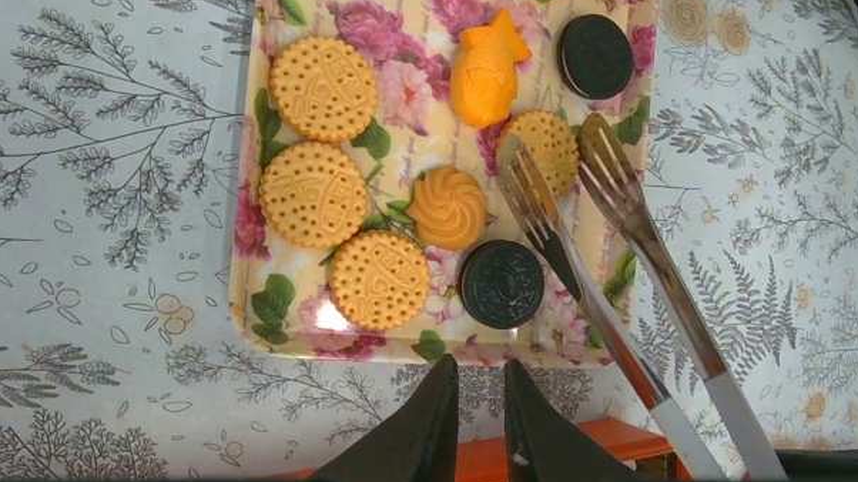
Which side edge of the frame is the tray at (248, 156) closest to: left or right? -> left
If the image were cropped to keep only x >= width / 2, would the part of the tray at (248, 156) be cut out? -> yes
